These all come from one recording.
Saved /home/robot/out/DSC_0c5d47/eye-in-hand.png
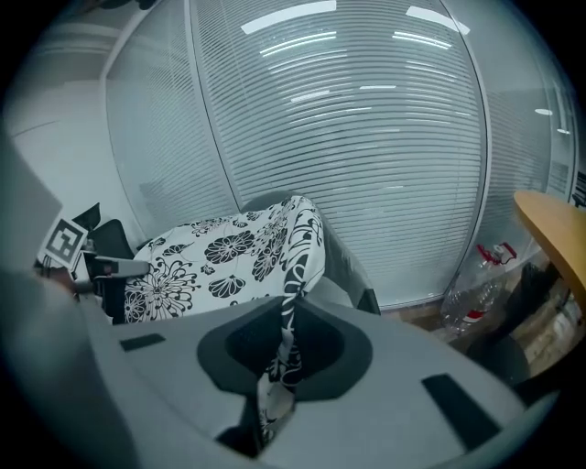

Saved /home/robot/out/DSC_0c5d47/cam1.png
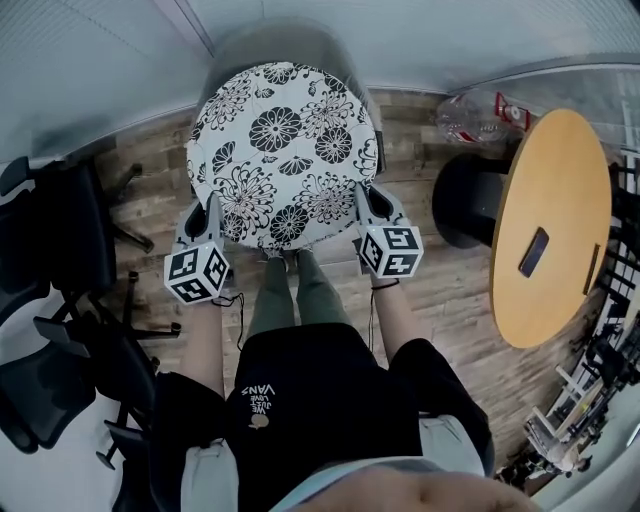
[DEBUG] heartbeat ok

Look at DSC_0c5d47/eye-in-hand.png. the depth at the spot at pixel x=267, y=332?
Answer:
approximately 78 mm
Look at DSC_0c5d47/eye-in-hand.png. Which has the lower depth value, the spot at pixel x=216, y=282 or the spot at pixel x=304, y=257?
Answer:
the spot at pixel x=304, y=257
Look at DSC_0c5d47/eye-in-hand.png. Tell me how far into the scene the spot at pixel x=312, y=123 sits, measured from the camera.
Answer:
approximately 378 mm
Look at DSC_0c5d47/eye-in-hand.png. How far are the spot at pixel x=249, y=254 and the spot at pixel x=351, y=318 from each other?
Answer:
approximately 180 mm
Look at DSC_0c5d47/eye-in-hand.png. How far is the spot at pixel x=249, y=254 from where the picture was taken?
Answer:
approximately 215 mm
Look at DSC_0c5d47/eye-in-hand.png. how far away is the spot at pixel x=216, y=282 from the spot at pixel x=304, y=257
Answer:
approximately 155 mm
